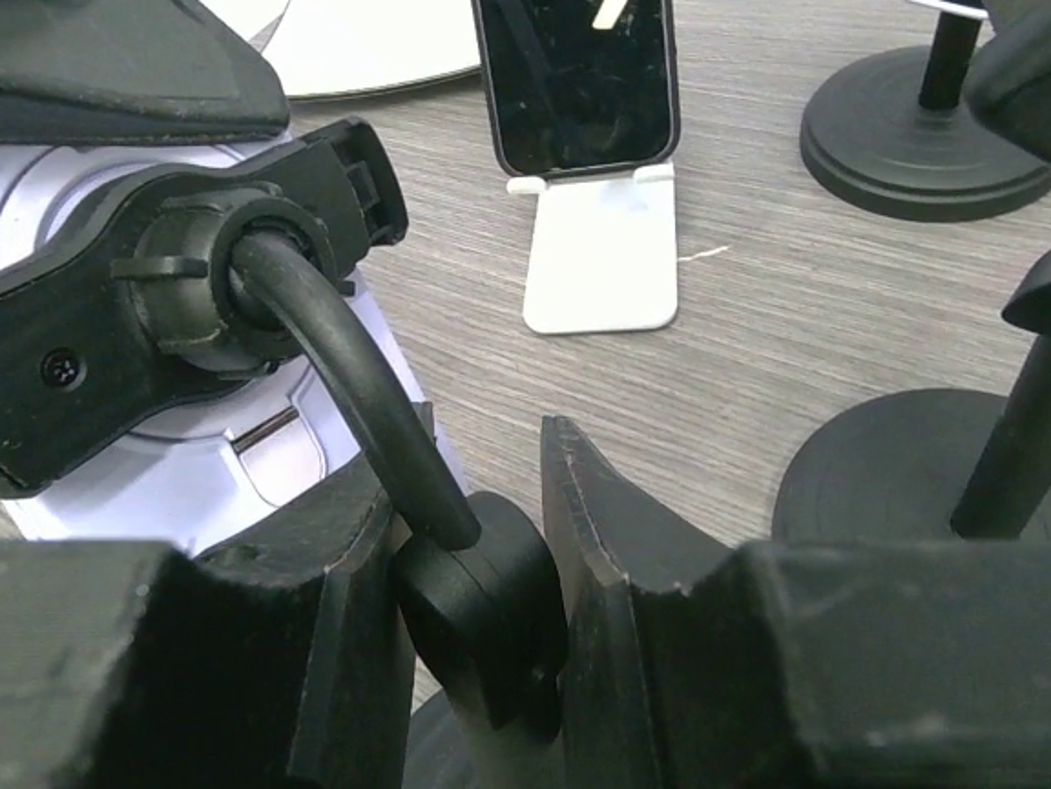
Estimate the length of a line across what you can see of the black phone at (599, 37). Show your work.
Physical size ≈ 7.4 cm
Edge pixels: (479, 46), (672, 32)
Apparent size = √((672 - 479)² + (46 - 32)²) = 194 px
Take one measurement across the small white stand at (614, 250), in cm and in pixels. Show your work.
Physical size ≈ 6.6 cm
Edge pixels: (530, 259), (675, 244)
Apparent size = √((675 - 530)² + (259 - 244)²) = 146 px
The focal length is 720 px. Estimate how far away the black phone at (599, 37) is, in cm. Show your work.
Depth = focal length × physical size / apparent size = 720 × 7.4 / 194 = 27.5 cm
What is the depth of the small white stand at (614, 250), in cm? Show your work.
Depth = focal length × physical size / apparent size = 720 × 6.6 / 146 = 32.5 cm
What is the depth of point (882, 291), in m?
0.29
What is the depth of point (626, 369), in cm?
29.2
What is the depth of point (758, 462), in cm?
25.5
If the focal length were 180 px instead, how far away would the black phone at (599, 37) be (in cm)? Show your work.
Depth = focal length × physical size / apparent size = 180 × 7.4 / 194 = 6.9 cm
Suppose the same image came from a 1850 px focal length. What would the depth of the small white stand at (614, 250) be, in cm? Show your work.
Depth = focal length × physical size / apparent size = 1850 × 6.6 / 146 = 83.6 cm
